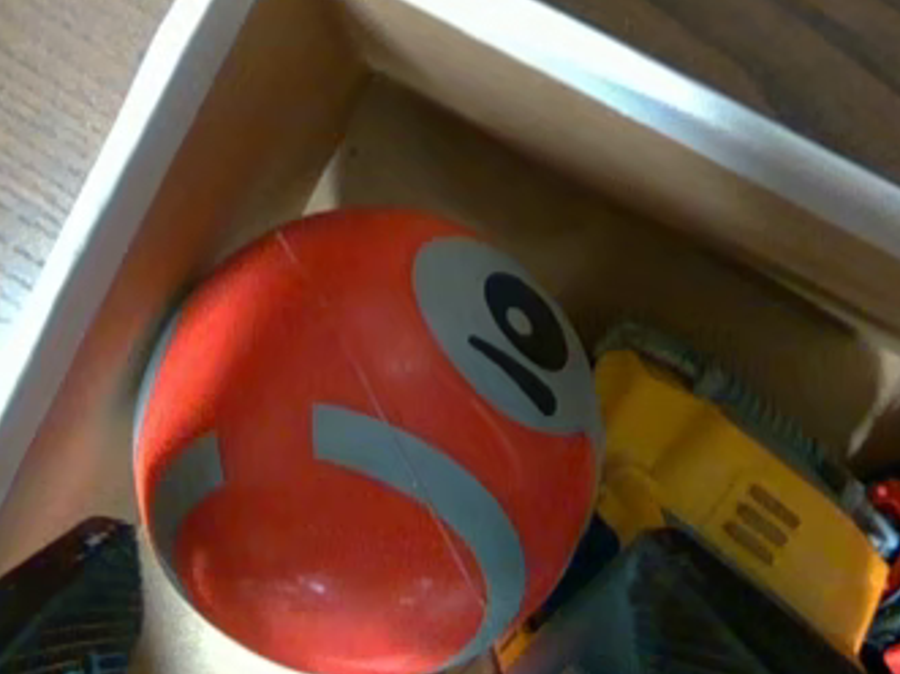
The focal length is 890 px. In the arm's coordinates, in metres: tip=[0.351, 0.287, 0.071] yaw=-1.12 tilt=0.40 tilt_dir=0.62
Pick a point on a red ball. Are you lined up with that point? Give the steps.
Red ball: at (368, 419)
Where the gripper would land: (379, 594)
Offset right in the image ≈ -0.001 m
Offset up in the image ≈ 0.018 m
Image right, in the arm's axes = (cos(yaw), sin(yaw)) = (cos(-1.12), sin(-1.12)) = (0.436, -0.900)
Image up, in the arm's axes = (-sin(yaw), cos(yaw)) = (0.900, 0.436)
Move = offset right · image right + offset up · image up = -0.001 · (0.436, -0.900) + 0.018 · (0.900, 0.436) = (0.016, 0.009) m
Target = tip + move = (0.351, 0.287) + (0.016, 0.009) = (0.367, 0.296) m
Distance to move = √(0.016² + 0.009²) = 0.018 m
Lined up (within 0.02 m)? 0.018 < 0.02, so yes
